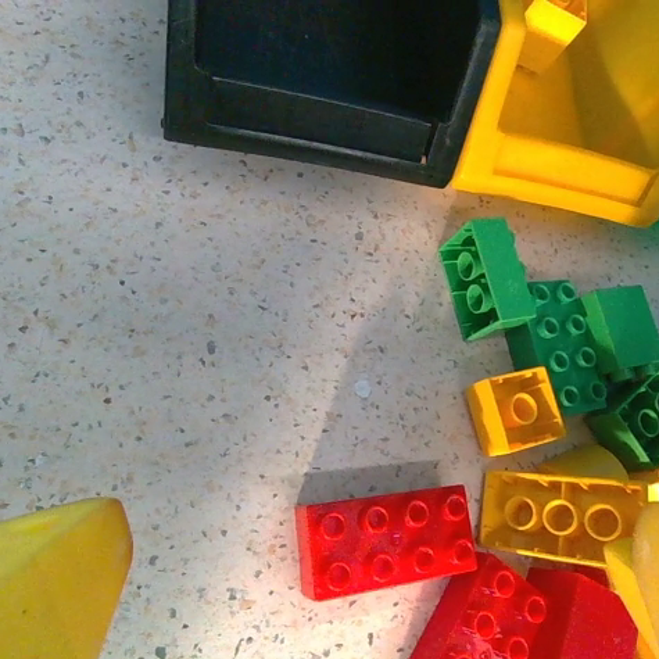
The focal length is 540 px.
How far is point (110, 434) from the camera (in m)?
0.189
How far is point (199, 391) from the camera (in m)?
0.204
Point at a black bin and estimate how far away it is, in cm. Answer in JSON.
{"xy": [366, 86], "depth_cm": 27.3}
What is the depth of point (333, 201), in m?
0.251
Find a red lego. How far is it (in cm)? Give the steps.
Pixel: (379, 541)
Endpoints: (378, 497), (390, 586)
Apparent size = √((390 - 378)² + (586 - 497)²) = 90 px
Actual size ≈ 3.0 cm
Depth = focal length · actual size / apparent size = 540 · 3.0 / 90 = 18.0 cm
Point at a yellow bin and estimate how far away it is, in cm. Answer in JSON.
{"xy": [601, 100], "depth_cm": 30.8}
